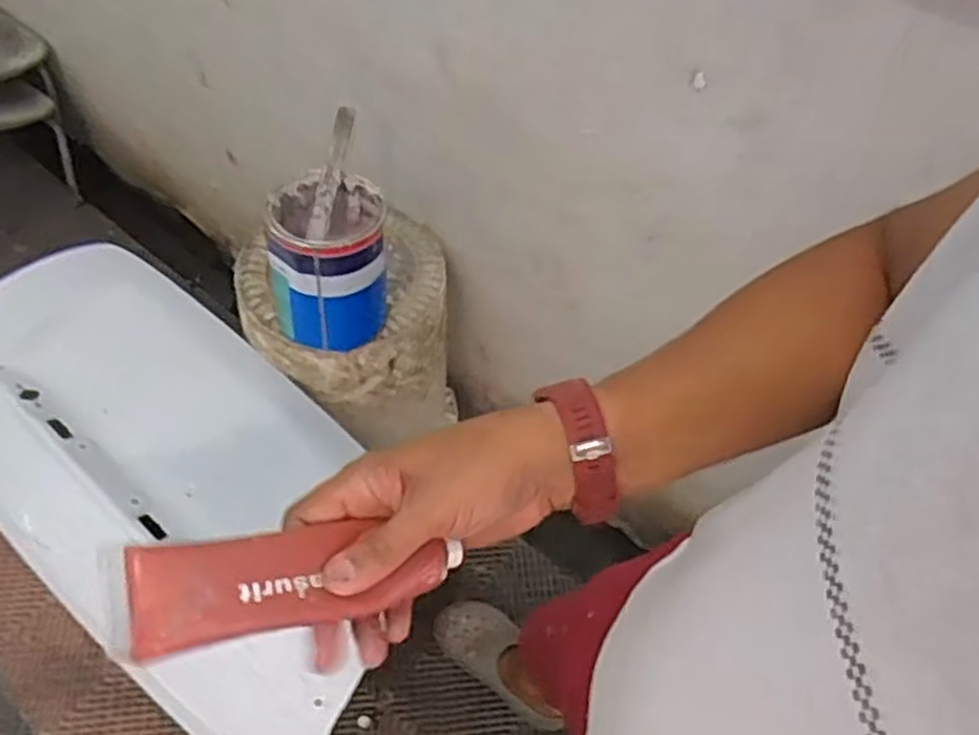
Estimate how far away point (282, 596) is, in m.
0.382
